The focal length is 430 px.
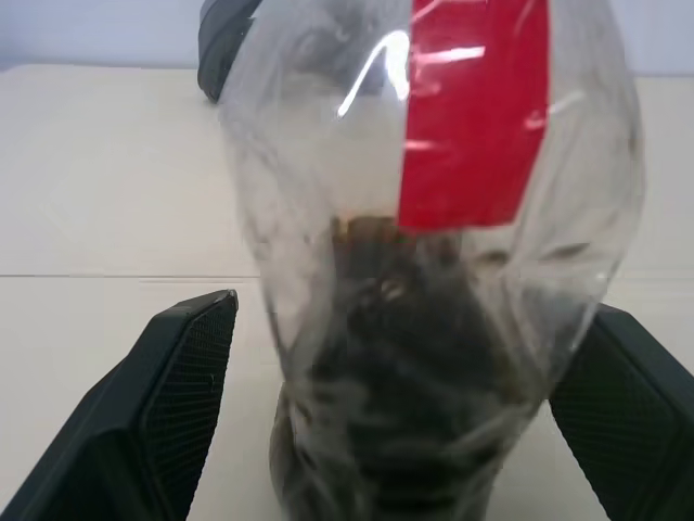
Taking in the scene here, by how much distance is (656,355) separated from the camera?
2.73 inches

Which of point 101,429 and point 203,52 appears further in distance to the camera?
point 203,52

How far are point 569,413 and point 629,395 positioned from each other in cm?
1.4

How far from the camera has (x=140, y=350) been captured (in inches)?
2.68

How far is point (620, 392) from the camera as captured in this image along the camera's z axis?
68mm

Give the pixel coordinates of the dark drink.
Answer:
[418, 359]

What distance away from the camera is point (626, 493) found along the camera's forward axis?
0.07m

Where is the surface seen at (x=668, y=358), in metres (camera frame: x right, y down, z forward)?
(0.053, 0.016, 0.069)

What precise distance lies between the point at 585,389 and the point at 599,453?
1.0 centimetres

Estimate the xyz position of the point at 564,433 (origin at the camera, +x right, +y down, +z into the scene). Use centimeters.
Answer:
(4.0, 3.1, 7.8)

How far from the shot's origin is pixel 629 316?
8.0 centimetres

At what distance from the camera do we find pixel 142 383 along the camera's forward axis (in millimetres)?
61

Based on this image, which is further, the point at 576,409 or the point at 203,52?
the point at 203,52

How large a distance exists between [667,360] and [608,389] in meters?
0.01

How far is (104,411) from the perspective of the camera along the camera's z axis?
0.191 ft

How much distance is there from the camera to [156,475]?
0.201 ft
